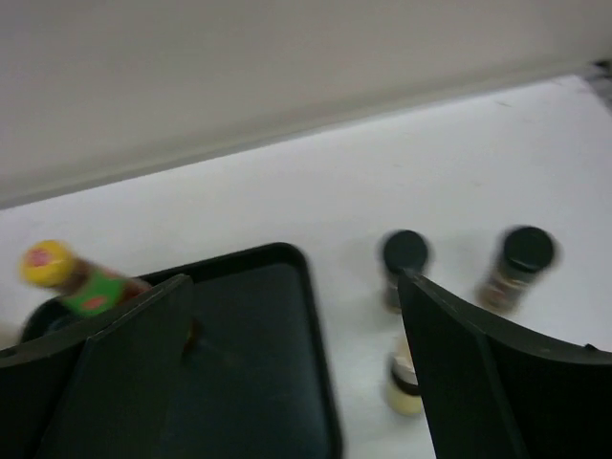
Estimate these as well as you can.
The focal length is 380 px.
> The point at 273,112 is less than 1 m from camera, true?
yes
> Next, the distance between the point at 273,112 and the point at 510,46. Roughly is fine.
About 0.32 m apart.
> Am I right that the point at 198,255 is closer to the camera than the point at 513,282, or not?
no
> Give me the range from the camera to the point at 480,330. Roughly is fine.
It's roughly 0.09 m from the lens.
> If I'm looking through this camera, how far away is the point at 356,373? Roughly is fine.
Estimated at 0.36 m.
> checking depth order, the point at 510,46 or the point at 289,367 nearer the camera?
The point at 289,367 is in front.
